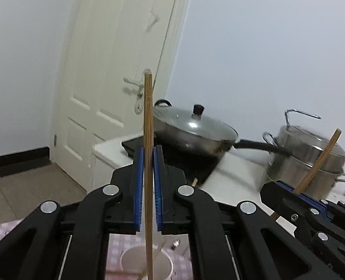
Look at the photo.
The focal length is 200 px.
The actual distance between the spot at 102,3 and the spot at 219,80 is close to 95.5 cm.
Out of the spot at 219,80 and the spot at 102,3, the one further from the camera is the spot at 102,3.
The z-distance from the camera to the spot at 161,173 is 9.4 cm.
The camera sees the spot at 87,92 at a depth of 125.7 cm.
